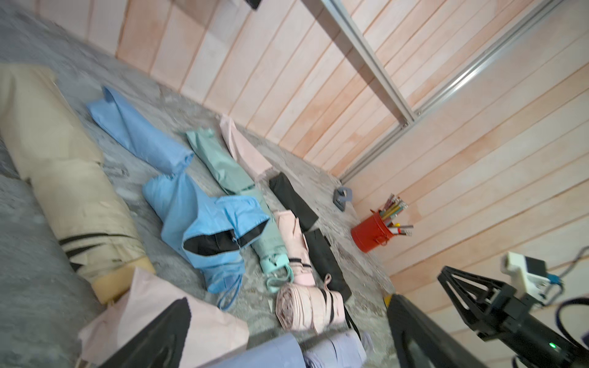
The gripper is lined up with the lavender umbrella at (335, 350) once it moves 0.072 metres to the right and 0.270 metres down.
The gap between the jaw tips and the lavender sleeve at (270, 353) is about 0.228 metres.
Along the gripper's pointing direction, the lavender umbrella at (335, 350) lies ahead of the fingertips by 0.118 metres.
